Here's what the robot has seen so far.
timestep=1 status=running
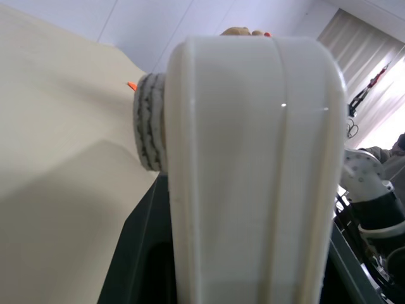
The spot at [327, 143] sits 5.8 cm from the camera.
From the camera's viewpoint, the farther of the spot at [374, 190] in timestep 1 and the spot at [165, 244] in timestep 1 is the spot at [374, 190] in timestep 1.
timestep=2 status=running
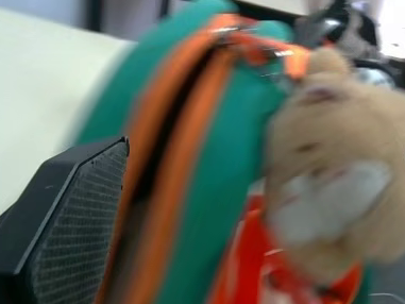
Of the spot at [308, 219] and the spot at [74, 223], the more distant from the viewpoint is the spot at [308, 219].
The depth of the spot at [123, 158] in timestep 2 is 10.4 cm.
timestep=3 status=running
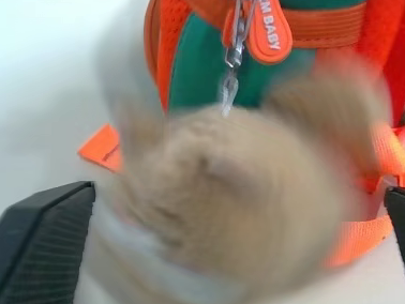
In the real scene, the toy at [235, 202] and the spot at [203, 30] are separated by 7.5 cm, point to point.
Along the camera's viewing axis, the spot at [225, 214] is 10.0 cm out.
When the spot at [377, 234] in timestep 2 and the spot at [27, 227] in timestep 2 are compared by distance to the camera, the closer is the spot at [27, 227] in timestep 2.
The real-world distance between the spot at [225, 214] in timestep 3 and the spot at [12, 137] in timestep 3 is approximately 14.7 cm.
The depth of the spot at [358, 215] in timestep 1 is 32.5 cm.
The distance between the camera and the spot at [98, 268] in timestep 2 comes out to 8.5 cm.
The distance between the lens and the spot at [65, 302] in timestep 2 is 7.1 cm.
